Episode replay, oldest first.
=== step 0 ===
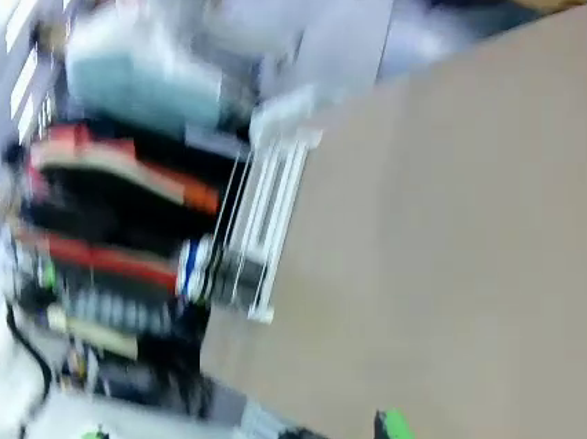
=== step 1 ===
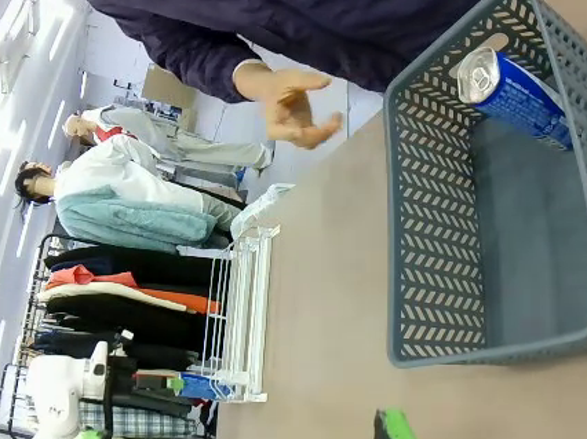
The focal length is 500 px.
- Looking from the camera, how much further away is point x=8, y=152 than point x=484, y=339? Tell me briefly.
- Estimated 131.0 inches.
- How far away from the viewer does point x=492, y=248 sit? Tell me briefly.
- Maybe 20.3 inches.
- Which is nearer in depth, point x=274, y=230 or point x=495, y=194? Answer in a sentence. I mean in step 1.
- The nearer one is point x=495, y=194.
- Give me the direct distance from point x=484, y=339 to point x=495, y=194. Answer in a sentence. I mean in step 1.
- I get 6.3 inches.
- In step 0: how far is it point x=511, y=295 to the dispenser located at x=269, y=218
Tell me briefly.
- Straight line: 25.3 inches.
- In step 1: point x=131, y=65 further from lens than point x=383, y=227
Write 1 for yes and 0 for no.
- 1
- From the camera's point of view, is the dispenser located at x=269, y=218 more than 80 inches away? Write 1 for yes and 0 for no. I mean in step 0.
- 0
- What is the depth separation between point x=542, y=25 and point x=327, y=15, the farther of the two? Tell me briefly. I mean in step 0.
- Just about 70.6 inches.
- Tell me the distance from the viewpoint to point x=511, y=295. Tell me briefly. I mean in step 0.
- Maybe 19.7 inches.
